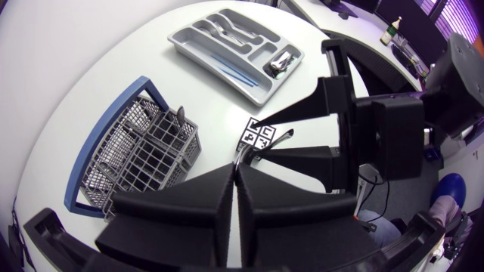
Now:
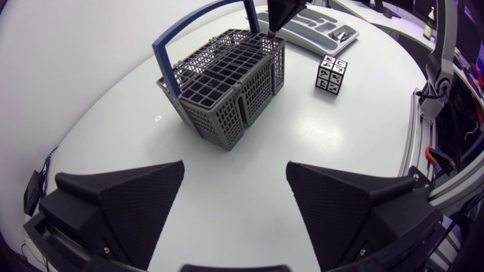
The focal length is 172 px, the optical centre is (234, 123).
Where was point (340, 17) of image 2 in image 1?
[285, 26]
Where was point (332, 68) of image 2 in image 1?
[254, 142]
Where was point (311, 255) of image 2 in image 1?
out of view
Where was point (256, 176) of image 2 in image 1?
hidden
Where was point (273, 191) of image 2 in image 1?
hidden
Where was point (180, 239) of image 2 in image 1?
out of view
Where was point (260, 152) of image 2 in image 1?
hidden
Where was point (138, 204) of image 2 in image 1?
on the gripper
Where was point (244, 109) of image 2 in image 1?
hidden
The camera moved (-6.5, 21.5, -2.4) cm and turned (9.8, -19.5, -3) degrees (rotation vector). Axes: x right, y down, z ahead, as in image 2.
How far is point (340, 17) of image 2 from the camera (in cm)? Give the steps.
Match in image 1: (285, 26)
Lens distortion: too large to triangulate
Depth by eye ≈ 62.2 cm
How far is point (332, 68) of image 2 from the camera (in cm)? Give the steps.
Match in image 1: (254, 142)
Lens distortion: too large to triangulate
Depth by eye ≈ 31.1 cm
